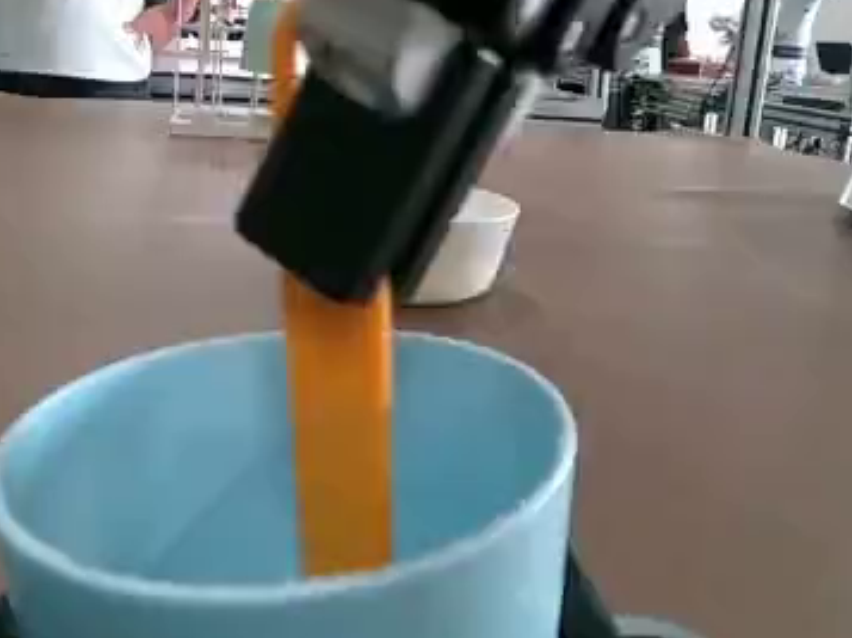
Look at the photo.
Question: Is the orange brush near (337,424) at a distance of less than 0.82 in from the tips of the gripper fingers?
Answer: No.

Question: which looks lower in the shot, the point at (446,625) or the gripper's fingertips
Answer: The point at (446,625).

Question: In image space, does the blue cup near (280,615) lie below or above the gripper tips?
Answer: Below.

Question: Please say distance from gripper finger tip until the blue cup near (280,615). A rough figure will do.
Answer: Approximately 7 cm.

